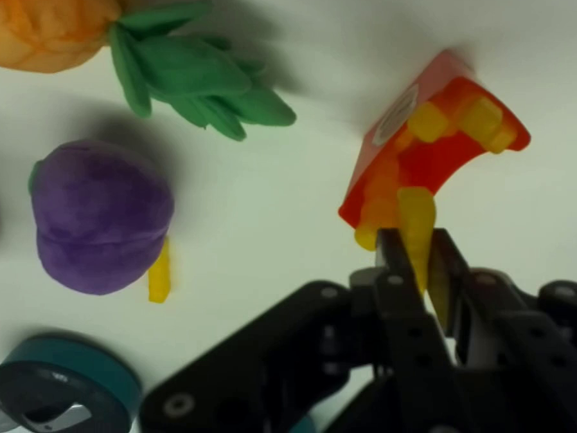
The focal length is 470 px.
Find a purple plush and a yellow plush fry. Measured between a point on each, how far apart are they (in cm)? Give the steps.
Purple plush: at (101, 193), depth ≈ 22.1 cm
Yellow plush fry: at (415, 199), depth ≈ 16.2 cm
Difference in the image plane ≈ 13.5 cm
Depth difference = 22.1 - 16.2 = 5.9 cm
Total distance = sqrt(difference in the image plane^2 + depth difference^2) = sqrt(13.5^2 + 5.9^2) = 14.7 cm
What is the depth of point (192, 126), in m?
0.248
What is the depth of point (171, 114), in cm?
24.6
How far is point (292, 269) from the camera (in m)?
0.300
